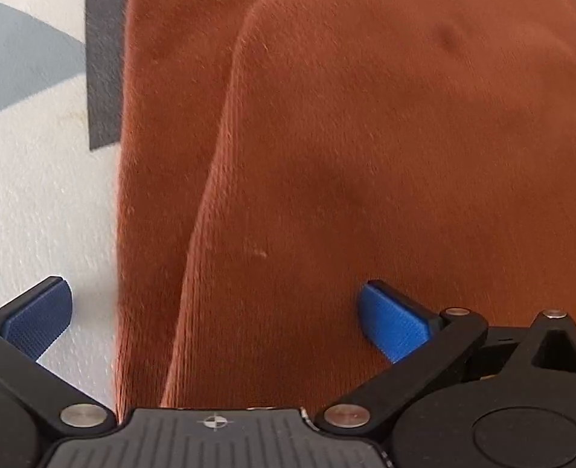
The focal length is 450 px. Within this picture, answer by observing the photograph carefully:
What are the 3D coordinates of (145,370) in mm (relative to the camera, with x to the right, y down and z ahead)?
(-44, 45, 135)

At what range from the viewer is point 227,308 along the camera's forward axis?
0.445ft

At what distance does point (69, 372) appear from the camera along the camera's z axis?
14.0 cm

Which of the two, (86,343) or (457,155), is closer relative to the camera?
(86,343)

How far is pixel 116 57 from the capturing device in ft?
0.603

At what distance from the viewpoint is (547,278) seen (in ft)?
0.563

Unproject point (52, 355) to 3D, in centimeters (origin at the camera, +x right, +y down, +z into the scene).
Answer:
(-8.1, 4.6, 14.1)

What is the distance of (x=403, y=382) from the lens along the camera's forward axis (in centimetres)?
7.7

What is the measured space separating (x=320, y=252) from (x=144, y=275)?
0.200ft

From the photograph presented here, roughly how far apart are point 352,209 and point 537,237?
9.0 cm

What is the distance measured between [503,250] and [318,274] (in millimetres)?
82

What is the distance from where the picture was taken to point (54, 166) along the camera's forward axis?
162 millimetres

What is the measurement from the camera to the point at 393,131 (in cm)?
17.0

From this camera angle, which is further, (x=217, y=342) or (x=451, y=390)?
(x=217, y=342)

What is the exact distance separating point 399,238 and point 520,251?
0.060 meters

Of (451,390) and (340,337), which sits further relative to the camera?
(340,337)

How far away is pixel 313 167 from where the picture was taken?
0.510 ft

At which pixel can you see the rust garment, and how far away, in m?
[424, 118], 0.177 m
